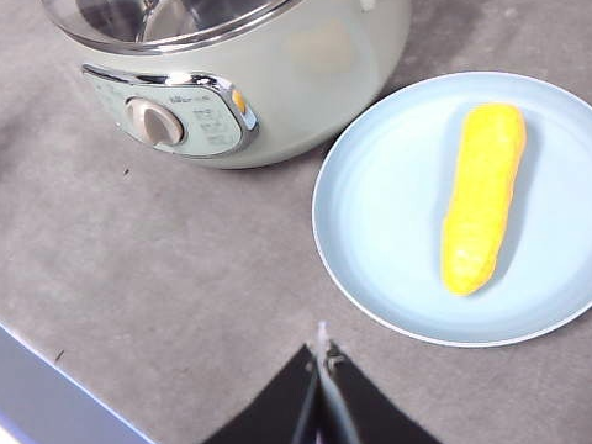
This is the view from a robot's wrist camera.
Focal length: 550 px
measured depth of the plate at (373,220): 0.38 m.
closer one (the point at (299,152), the corn at (481,195)): The corn at (481,195).
line length the plate at (373,220) to the steamer at (286,65): 0.12 m.
the steamer at (286,65) depth from viewpoint: 0.34 m.
the point at (429,290) depth from viewpoint: 0.35 m.
line length the point at (461,345) to the corn at (481,195): 0.09 m.
the point at (199,212) depth estimate: 0.43 m.
